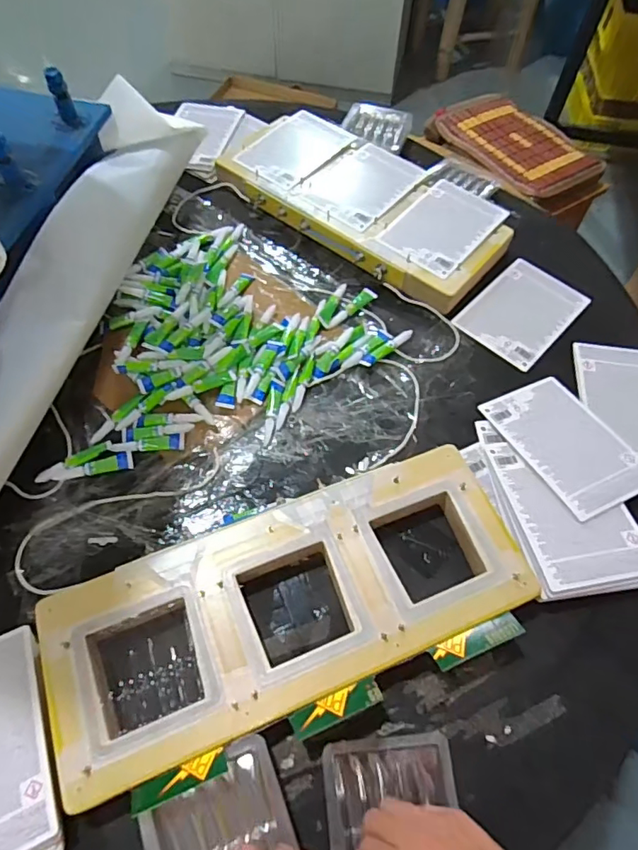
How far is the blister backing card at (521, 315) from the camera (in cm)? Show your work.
Opposite edges: (553, 276), (487, 348)
Real span: about 13.1 cm
Span in pixels = sqrt((553 - 487)^2 + (348 - 276)^2) = 98 px
Focal length: about 520 px
Depth = focal length * real span / span in pixels = 520 * 13.1 / 98 = 69.5 cm
